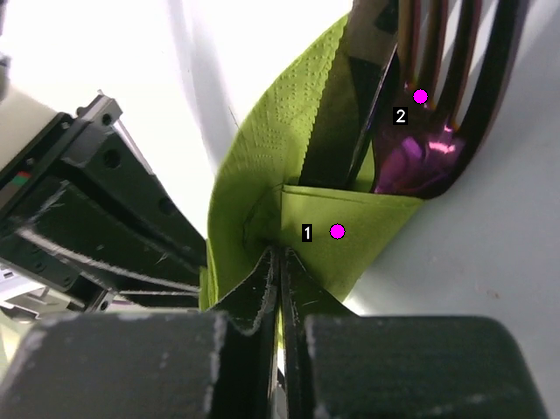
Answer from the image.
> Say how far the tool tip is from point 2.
roughly 9.3 cm
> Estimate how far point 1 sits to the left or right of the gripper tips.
1.9 cm to the right
